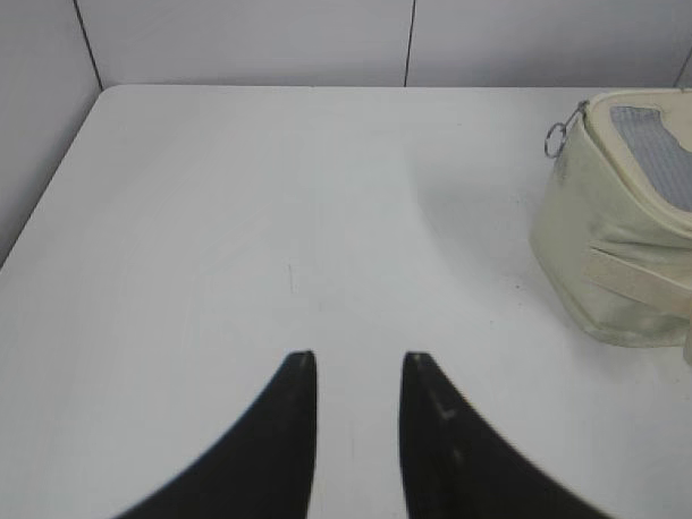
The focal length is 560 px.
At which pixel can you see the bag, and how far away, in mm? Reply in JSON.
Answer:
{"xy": [617, 269], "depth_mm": 389}

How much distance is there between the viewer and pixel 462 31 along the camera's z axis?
2.284 feet

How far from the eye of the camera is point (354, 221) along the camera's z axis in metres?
0.53

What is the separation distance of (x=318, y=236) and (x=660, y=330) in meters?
0.28

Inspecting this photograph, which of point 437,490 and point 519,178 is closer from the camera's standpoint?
point 437,490

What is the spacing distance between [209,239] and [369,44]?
352 mm

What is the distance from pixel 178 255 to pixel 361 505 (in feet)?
0.87

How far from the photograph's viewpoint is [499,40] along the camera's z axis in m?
0.71

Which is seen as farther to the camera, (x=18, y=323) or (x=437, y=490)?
(x=18, y=323)

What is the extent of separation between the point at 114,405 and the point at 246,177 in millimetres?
267

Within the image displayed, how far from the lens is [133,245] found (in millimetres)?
503

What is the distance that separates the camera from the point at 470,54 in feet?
2.37

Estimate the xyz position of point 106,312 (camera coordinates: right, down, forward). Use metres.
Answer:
(-0.192, 0.042, 0.451)

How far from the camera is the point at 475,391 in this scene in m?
0.41

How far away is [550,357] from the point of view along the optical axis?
42.7 cm

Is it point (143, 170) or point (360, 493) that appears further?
point (143, 170)

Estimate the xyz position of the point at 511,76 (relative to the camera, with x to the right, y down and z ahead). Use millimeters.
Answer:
(222, -247, 748)

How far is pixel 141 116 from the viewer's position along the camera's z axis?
0.66 m
